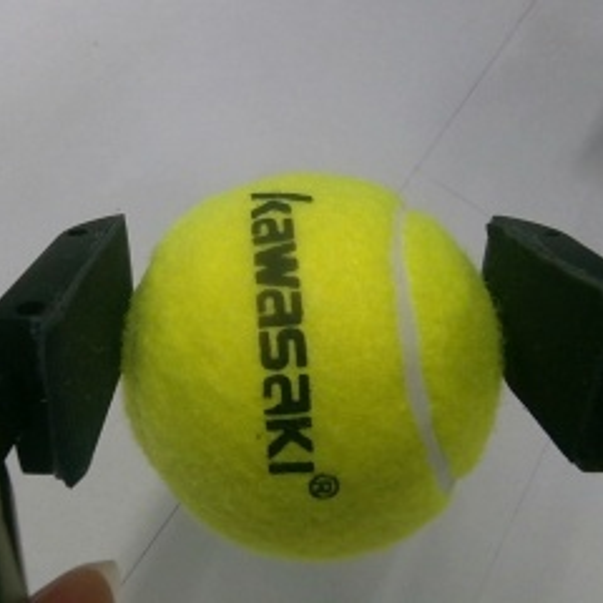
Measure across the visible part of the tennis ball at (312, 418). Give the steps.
Physical span ≈ 5.3 cm
Endpoints: (312, 174), (312, 556)
Span in pixels = 556 - 174 = 382 px
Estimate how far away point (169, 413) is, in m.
0.069
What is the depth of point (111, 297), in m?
0.094
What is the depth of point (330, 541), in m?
0.070
